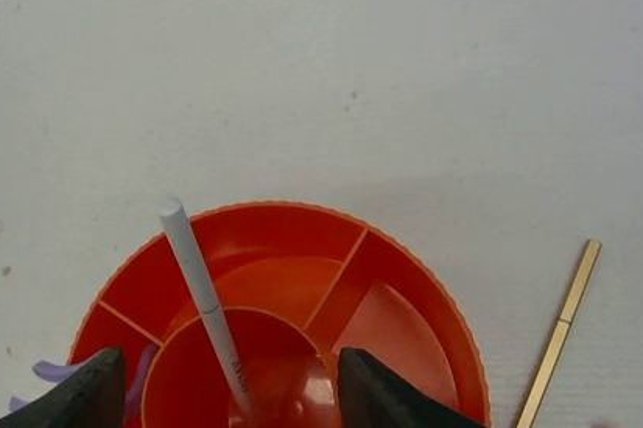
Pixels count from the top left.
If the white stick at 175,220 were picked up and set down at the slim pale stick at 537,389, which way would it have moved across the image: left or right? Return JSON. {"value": "right"}
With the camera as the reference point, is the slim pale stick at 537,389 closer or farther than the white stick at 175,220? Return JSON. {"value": "farther"}
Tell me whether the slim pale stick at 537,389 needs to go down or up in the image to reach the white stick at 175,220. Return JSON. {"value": "up"}
